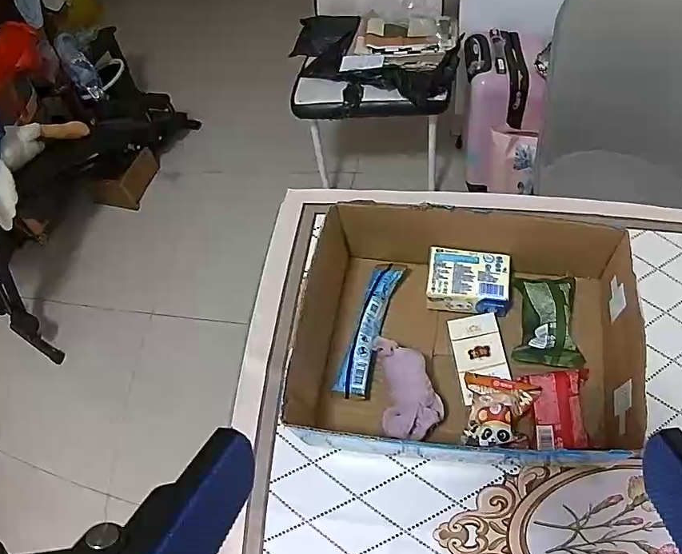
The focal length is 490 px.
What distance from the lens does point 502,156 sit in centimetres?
122.2

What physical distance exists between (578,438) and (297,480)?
0.305m

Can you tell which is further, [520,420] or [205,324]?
[205,324]

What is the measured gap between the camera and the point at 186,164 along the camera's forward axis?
186.7cm

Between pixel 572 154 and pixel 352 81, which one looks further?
pixel 352 81

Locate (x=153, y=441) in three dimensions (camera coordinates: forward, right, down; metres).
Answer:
(1.310, -0.567, 0.466)

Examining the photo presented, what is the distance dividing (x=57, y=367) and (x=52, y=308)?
24.8cm

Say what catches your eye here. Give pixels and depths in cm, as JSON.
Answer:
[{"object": "panda snack bag", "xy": [493, 414], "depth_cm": 44.4}, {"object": "green pouch", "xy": [544, 322], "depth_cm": 50.0}, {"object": "open cardboard box", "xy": [631, 305], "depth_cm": 44.4}, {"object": "white pack", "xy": [479, 348], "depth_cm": 53.0}, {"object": "blue packet", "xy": [367, 331], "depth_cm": 54.9}, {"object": "red pouch", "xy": [553, 408], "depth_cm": 45.9}]

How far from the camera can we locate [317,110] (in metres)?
1.302

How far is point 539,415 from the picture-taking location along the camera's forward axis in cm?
46.0

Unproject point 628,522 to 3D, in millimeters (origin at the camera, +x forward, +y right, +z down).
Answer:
(412, 297, 269)

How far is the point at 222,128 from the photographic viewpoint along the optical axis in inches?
76.44

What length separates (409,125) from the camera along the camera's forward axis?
1.800 m

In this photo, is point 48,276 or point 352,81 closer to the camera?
point 352,81

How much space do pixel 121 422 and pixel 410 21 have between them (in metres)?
1.516

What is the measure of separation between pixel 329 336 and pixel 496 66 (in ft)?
3.193

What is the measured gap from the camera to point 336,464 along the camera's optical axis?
1.674ft

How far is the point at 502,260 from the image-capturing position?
0.546m
